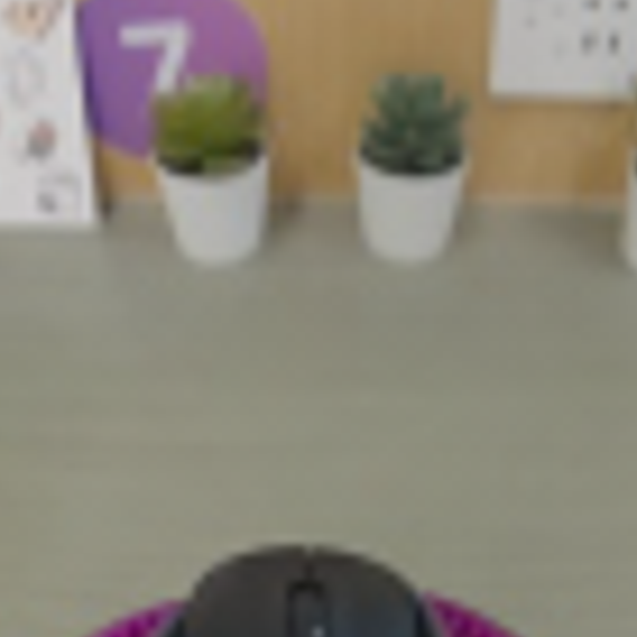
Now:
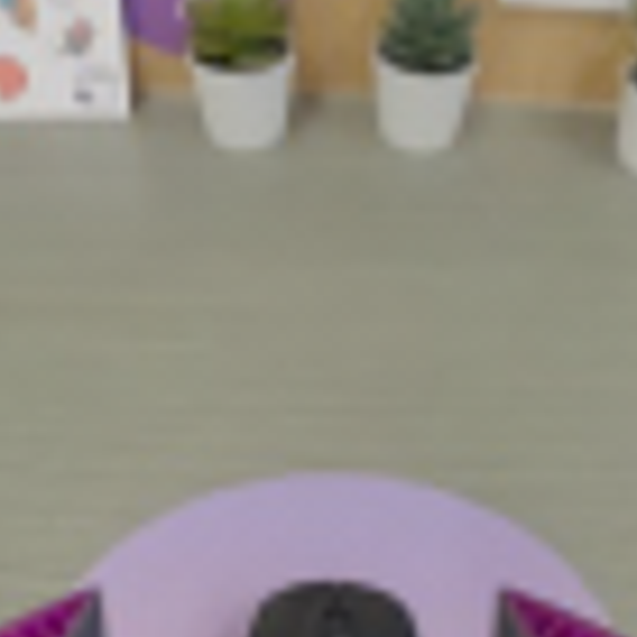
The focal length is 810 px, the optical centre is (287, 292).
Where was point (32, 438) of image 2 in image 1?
out of view
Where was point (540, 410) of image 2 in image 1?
[539, 552]
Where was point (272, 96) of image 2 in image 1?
[246, 203]
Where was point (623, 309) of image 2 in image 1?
[632, 430]
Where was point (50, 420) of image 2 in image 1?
out of view
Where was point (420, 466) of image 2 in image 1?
hidden
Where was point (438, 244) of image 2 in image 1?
[427, 365]
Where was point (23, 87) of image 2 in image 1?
out of view
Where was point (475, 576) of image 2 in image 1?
out of view
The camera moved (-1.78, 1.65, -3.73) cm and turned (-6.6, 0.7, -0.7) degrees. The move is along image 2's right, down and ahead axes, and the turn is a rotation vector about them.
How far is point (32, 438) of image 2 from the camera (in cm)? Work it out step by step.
Same point in image 1: out of view, so can't triangulate
Estimated depth ≈ 34.9 cm
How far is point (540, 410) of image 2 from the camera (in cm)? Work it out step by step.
Same point in image 1: (539, 552)
Lens distortion: too large to triangulate
Estimated depth ≈ 35.4 cm
